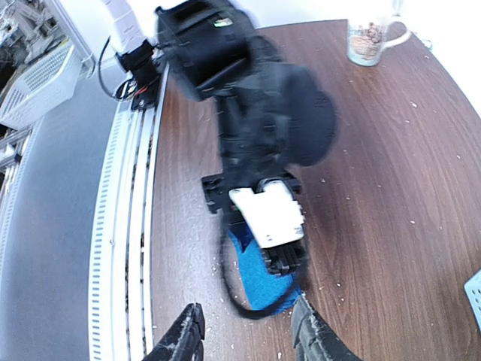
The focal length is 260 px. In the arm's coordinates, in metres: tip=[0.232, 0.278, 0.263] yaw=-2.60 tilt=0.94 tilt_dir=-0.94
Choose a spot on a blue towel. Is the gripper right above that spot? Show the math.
Blue towel: pixel (264, 287)
Where the gripper would land: (271, 312)
Error right in the picture ~ -0.006 m
Error up in the picture ~ 0.032 m
Picture right, in the arm's axes = (cos(yaw), sin(yaw)) = (cos(-2.60), sin(-2.60)) = (-0.857, -0.516)
Picture up, in the arm's axes = (-sin(yaw), cos(yaw)) = (0.516, -0.857)
Move = error right * picture right + error up * picture up = -0.006 * (-0.857, -0.516) + 0.032 * (0.516, -0.857) = (0.022, -0.024) m
Goal = tip + move = (0.232, 0.278) + (0.022, -0.024) = (0.254, 0.254) m
Distance to move = sqrt(0.022**2 + (-0.024)**2) = 0.033 m
Lined up (within 0.02 m)? 0.033 >= 0.02, so no
